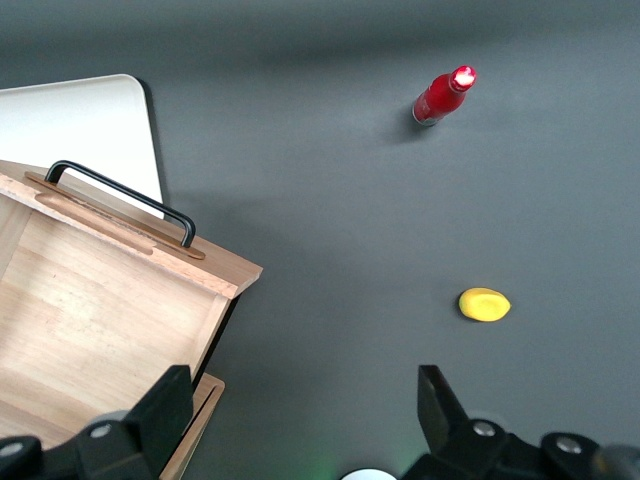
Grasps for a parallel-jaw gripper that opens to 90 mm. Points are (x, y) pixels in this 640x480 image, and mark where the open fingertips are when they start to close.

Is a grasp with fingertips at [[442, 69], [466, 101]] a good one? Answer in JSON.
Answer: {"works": true}

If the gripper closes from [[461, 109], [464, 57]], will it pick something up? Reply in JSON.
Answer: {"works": true}

